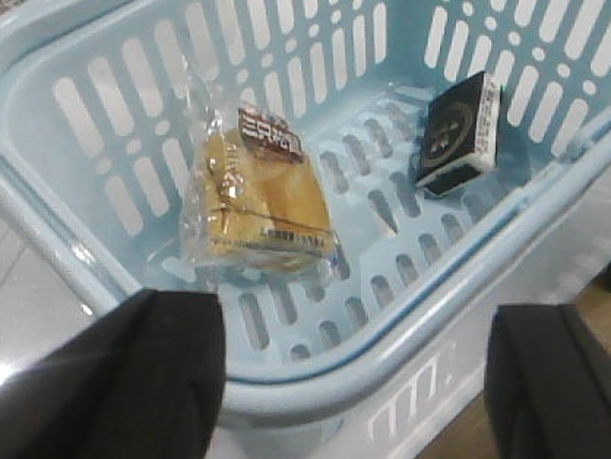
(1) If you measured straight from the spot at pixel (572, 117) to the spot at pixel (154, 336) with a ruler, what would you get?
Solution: 15 in
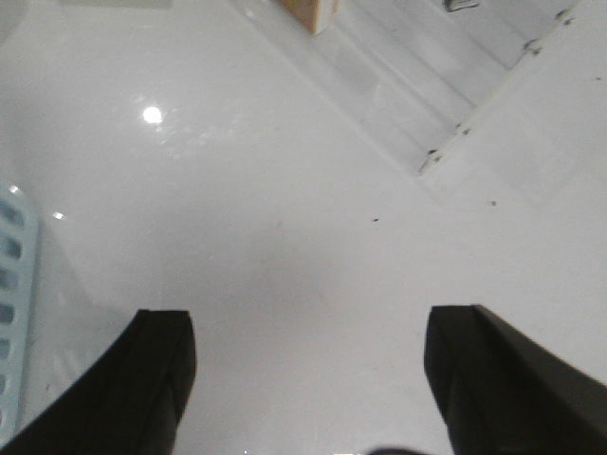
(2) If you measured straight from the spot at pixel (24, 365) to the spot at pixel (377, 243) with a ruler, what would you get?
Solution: 10 in
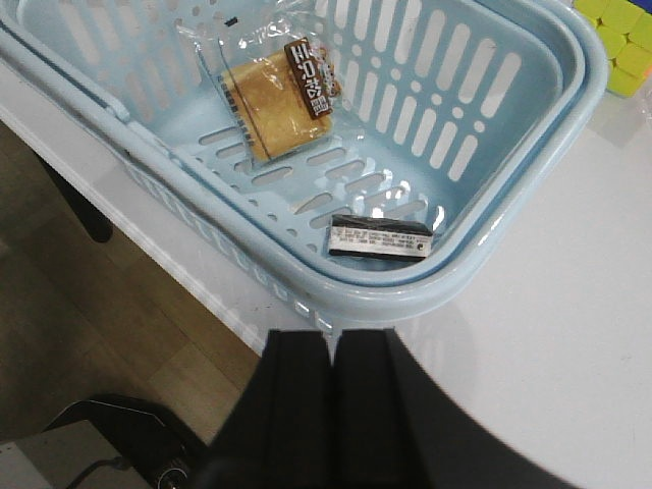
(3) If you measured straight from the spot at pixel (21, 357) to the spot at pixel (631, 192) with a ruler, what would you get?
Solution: 48 in
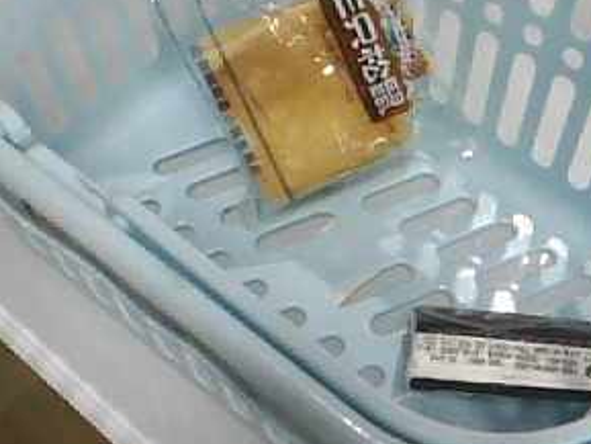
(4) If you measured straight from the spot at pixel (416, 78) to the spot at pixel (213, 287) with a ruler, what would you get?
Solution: 8 in
